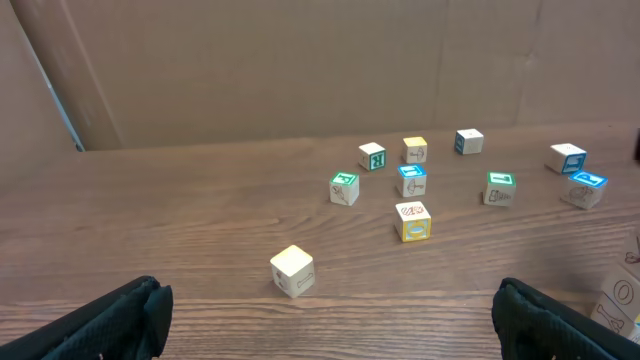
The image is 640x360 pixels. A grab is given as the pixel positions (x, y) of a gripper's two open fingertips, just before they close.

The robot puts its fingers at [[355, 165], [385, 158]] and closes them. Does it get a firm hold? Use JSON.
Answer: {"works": true}

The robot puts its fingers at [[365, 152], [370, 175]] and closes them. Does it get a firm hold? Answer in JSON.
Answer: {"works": true}

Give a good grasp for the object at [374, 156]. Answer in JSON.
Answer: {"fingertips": [[356, 172], [392, 157]]}

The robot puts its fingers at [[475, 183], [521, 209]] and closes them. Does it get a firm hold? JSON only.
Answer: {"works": true}

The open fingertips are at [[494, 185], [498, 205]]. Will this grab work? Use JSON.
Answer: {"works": true}

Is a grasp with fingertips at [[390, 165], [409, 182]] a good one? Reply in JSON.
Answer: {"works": false, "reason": "finger_hits_object"}

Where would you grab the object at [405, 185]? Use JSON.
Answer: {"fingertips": [[390, 188], [429, 184]]}

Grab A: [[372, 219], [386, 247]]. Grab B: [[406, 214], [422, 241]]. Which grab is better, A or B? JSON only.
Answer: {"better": "B", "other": "misses"}

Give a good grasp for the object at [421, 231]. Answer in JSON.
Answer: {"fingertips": [[387, 231], [432, 224]]}

